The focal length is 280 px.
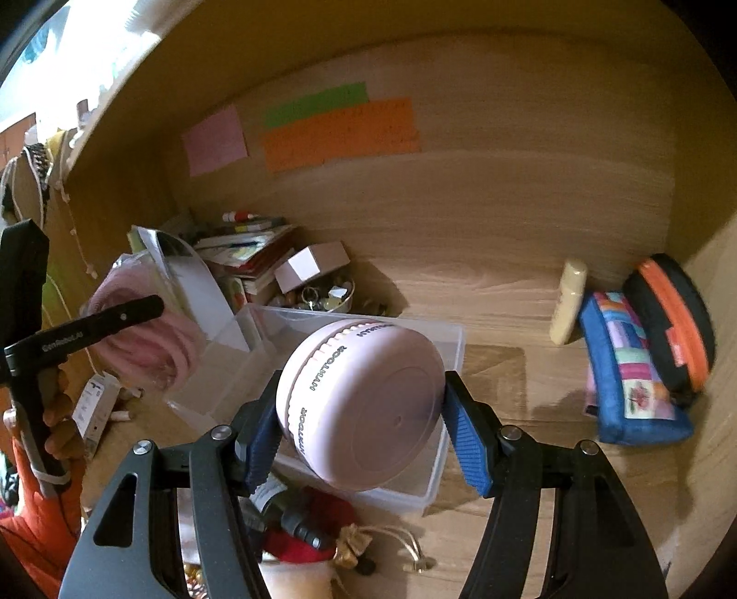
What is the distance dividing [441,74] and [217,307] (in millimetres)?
388

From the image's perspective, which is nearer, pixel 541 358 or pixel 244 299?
pixel 541 358

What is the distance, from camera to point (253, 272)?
12.78 inches

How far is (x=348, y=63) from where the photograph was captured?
22.7cm

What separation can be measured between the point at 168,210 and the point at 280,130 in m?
0.302

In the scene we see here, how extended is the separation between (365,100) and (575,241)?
0.922 ft

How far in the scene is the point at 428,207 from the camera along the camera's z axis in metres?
0.306

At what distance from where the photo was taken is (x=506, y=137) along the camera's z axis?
223mm

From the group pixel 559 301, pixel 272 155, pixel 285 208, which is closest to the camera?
pixel 559 301

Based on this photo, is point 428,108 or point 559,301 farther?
point 559,301

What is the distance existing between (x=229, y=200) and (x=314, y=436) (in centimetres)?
43.5

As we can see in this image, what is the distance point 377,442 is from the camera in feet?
0.285

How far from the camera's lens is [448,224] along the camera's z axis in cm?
30.9

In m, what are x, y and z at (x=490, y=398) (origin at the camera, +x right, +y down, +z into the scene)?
(0.126, 0.092, 0.255)

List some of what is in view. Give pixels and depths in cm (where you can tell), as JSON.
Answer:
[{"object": "clear bin", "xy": [441, 341]}, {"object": "counter", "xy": [502, 295], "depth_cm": 33.2}]

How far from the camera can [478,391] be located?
0.265 metres

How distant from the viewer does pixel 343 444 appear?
0.250 ft

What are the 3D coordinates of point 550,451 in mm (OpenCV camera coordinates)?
(56, 44, 64)
